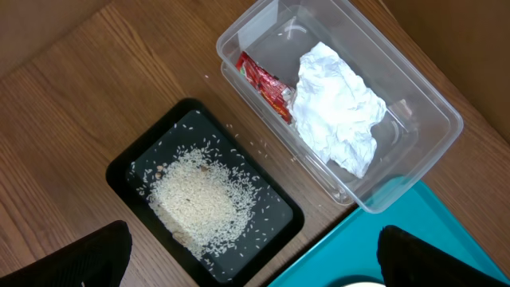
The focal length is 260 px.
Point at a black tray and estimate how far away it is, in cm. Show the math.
Location: (151, 151)
Opposite edges: (144, 134), (266, 263)
Span in pixels = sqrt((266 - 144)^2 + (263 - 134)^2) = 178 px
Physical span ≈ 28.8 cm
Distance from the camera = focal length * physical span / span in pixels = 260 * 28.8 / 178 = 42.1 cm
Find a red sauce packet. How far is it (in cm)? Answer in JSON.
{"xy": [268, 86], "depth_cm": 42.9}
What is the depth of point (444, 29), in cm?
41.7
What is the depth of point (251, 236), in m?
0.422
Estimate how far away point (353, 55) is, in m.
0.433
